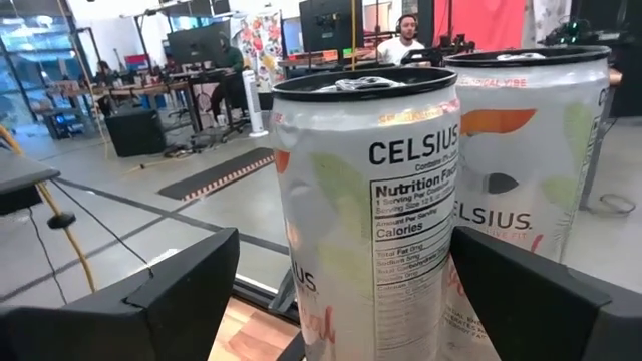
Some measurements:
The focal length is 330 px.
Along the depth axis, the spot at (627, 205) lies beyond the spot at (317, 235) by 196cm.
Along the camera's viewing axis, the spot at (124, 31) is 476cm out.
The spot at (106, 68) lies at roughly 464cm from the camera.
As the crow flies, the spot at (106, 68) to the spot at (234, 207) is 362cm.
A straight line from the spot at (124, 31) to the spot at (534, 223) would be 594cm long.
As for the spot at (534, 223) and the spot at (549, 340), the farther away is the spot at (534, 223).
